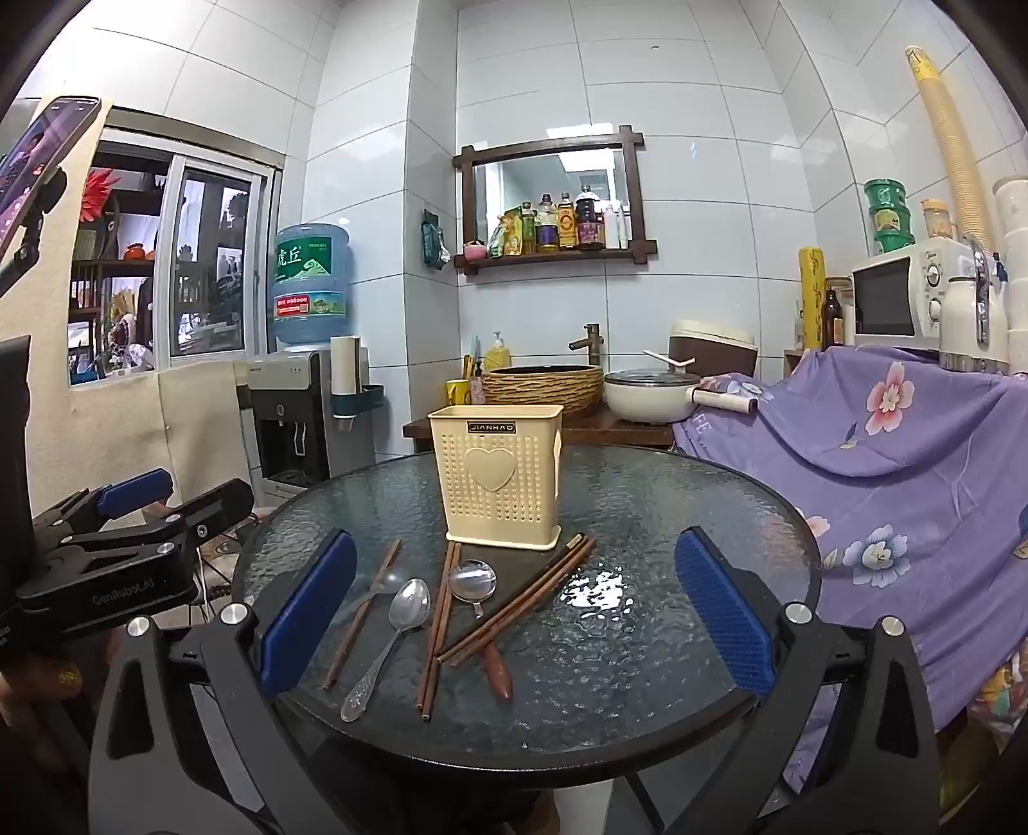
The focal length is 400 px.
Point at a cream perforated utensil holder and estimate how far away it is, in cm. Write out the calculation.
Pixel: (498, 456)
Edges: (439, 477), (558, 477)
Apparent size = 558 - 439 = 119 px
Physical size ≈ 13.6 cm
Distance = focal length × physical size / apparent size = 400 × 13.6 / 119 = 45.7 cm
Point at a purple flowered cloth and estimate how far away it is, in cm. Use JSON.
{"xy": [851, 427], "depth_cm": 66.5}
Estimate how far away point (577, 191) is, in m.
1.366
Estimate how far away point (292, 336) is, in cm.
109.7
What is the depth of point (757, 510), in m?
0.473
